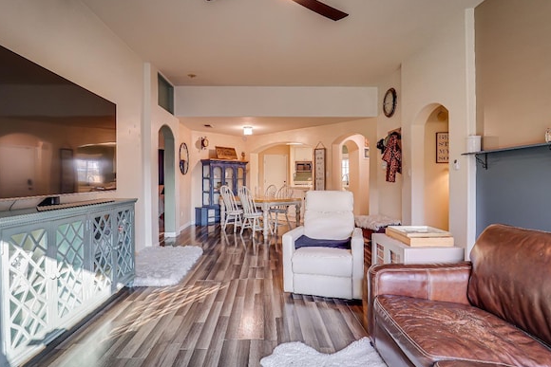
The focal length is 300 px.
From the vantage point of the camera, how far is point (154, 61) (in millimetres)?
4544

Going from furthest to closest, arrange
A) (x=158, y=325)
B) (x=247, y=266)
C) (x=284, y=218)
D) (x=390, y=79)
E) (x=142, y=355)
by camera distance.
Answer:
(x=284, y=218), (x=390, y=79), (x=247, y=266), (x=158, y=325), (x=142, y=355)

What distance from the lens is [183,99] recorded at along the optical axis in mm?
5875

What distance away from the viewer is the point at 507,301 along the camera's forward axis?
152 centimetres

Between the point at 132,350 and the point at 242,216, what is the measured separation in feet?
15.1

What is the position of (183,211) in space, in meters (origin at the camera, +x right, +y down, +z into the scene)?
(-2.10, 0.63, 6.90)

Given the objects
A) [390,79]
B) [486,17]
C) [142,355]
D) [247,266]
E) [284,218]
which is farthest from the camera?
[284,218]

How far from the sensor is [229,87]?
19.1ft

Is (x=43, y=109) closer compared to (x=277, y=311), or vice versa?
(x=43, y=109)

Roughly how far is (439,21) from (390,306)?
330 centimetres

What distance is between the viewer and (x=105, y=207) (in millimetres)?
2683

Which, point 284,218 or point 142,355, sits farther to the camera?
point 284,218

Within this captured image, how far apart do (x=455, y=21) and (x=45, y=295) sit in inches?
180

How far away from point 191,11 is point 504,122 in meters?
3.36

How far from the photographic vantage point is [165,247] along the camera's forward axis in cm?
467

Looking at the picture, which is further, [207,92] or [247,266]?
[207,92]

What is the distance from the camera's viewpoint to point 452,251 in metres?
2.18

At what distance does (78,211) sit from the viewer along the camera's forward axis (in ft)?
7.62

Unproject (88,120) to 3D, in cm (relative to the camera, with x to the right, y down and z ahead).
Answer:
(-167, -57, 272)

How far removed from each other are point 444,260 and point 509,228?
541 mm

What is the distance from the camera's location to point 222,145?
843cm

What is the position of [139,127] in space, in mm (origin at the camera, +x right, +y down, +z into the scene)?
(-1980, -819, 4382)

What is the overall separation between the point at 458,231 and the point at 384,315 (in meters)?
2.23
